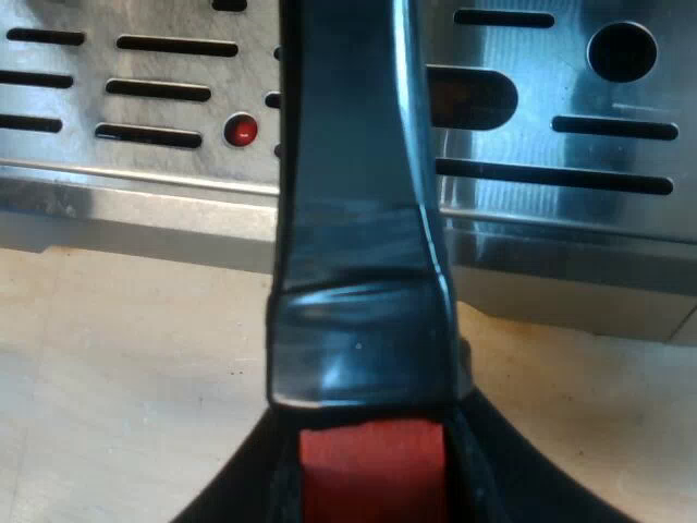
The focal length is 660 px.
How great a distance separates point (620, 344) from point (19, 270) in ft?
0.772

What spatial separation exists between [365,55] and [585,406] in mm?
174

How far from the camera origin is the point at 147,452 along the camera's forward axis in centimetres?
25.3

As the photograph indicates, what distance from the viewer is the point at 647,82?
189mm

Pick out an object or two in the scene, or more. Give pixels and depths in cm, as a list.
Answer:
- handle (354,218): 9.2 cm
- red button (241,130): 20.9 cm
- drip tray (566,121): 19.1 cm

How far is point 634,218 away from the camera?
0.183 metres

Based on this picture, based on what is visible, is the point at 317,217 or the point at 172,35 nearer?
the point at 317,217

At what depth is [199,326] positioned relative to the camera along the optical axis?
0.258 metres

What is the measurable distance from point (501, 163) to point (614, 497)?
11.9 cm

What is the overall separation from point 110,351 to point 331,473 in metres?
0.199

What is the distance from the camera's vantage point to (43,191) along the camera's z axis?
0.716ft

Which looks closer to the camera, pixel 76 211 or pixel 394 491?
pixel 394 491

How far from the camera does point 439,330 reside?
0.288ft

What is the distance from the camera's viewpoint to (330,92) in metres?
0.095

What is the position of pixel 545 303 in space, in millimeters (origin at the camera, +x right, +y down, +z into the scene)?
(58, 9, 206)

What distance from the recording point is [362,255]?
0.091m

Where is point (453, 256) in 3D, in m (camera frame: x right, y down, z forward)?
(0.028, -0.005, 0.195)

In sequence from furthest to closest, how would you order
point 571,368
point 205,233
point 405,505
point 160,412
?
1. point 160,412
2. point 571,368
3. point 205,233
4. point 405,505
